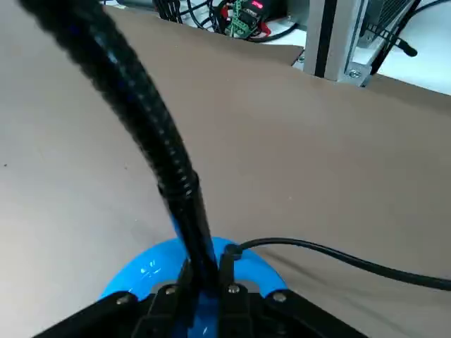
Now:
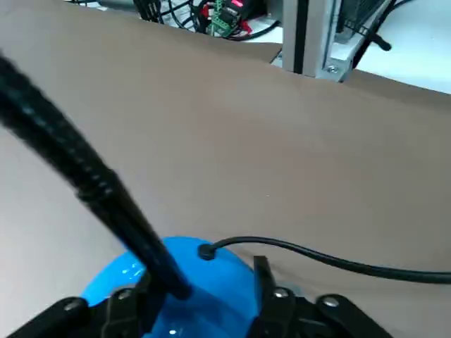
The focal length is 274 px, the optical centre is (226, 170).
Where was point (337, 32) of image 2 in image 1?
[360, 36]
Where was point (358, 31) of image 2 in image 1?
[379, 34]
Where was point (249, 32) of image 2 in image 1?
[268, 34]
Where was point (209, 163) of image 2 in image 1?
[231, 164]
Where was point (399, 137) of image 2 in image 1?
[423, 143]
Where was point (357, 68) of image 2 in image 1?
[379, 73]
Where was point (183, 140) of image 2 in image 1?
[205, 141]
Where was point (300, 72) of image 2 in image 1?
[322, 75]
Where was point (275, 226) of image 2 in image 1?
[299, 229]
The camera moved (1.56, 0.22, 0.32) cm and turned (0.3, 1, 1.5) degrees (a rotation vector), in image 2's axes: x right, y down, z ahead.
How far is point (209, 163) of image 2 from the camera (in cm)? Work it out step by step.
Match in image 1: (231, 164)
Lens distortion: small
With the camera's turn undone = (231, 164) rotated by (-0.3, -1, -1.5) degrees = (226, 165)
Parallax in x = 226 - 209 = 17 px
Pixels from centre = 226 - 226 = 0 px
Depth = (focal length * move right - pixels from centre * move ahead) / parallax = (274 * 1.56 - 0 * 0.32) / 17 = (427.44 - 0) / 17 = 427.44 / 17 = 25.1 cm
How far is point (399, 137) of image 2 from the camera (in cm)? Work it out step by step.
Match in image 1: (423, 143)
Lens distortion: small
With the camera's turn undone = (423, 143) rotated by (-0.3, -1, -1.5) degrees = (415, 140)
Parallax in x = 415 - 399 = 16 px
Pixels from centre = 415 - 226 = 189 px
Depth = (focal length * move right - pixels from centre * move ahead) / parallax = (274 * 1.56 - 189 * 0.32) / 16 = (427.44 - 60.48) / 16 = 366.96 / 16 = 22.9 cm
